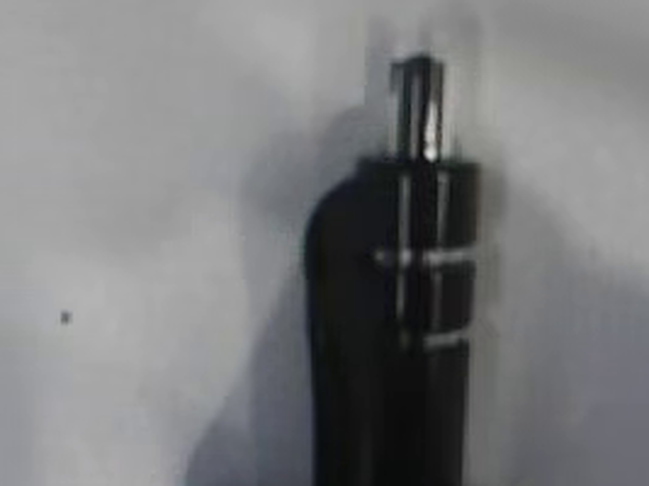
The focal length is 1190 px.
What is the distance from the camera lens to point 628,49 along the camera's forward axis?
4.28 inches

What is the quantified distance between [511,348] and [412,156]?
21 millimetres

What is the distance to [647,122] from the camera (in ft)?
0.36

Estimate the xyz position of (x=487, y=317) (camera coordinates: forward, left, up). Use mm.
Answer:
(115, -16, -7)

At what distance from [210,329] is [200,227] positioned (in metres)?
0.01

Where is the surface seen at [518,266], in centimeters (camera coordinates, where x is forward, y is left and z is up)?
(11.3, -1.9, -0.2)

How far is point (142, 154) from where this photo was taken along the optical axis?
11.7 cm

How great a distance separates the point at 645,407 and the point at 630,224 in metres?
0.02

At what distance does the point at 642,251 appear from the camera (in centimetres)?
11.1

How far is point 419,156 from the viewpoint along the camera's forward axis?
0.11 metres

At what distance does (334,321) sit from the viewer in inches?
4.38

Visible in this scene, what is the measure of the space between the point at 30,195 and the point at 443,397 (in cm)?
4.5

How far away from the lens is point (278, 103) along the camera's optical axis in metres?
0.11

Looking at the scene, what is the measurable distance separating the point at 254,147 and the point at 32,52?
0.02 meters

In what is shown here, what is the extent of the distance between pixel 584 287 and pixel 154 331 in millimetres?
43

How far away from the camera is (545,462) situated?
0.12 meters

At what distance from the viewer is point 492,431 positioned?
0.12 metres

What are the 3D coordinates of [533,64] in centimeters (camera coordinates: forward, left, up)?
(11.0, -1.9, 1.6)
